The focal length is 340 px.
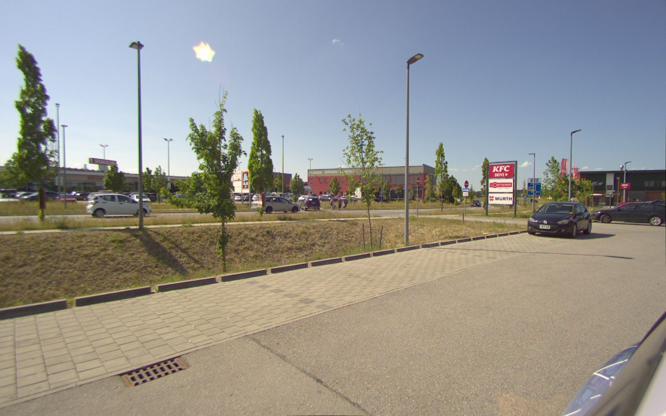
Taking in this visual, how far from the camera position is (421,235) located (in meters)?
17.9

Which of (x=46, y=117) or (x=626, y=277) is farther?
(x=46, y=117)

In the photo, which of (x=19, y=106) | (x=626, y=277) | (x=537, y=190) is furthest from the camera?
(x=537, y=190)

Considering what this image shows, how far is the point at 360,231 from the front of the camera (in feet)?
62.0

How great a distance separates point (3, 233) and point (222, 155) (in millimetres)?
8636

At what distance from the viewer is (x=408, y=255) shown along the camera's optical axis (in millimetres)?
9496

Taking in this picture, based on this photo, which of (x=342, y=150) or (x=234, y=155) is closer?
(x=234, y=155)

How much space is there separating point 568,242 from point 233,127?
12610mm

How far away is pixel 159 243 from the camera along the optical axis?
12954mm

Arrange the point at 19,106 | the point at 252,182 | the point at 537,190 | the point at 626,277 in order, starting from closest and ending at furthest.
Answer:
the point at 626,277
the point at 19,106
the point at 252,182
the point at 537,190

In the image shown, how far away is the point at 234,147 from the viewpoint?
10.8 meters

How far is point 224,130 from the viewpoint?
1130 centimetres

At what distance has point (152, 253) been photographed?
40.6ft

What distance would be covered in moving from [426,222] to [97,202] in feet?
67.0

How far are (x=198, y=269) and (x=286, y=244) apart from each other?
4.41 m

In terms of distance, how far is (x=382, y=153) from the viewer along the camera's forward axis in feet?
53.0

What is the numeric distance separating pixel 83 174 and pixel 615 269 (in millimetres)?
95987

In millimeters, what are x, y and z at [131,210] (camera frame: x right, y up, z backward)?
(-13025, -408, -22815)

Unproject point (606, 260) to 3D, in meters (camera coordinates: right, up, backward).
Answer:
(7.05, -1.37, -8.72)

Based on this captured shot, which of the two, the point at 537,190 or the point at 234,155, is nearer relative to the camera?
the point at 234,155

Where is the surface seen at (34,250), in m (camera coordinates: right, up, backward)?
(-9.04, -1.36, -10.58)

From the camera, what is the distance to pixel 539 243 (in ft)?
39.7

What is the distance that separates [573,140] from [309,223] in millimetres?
18810
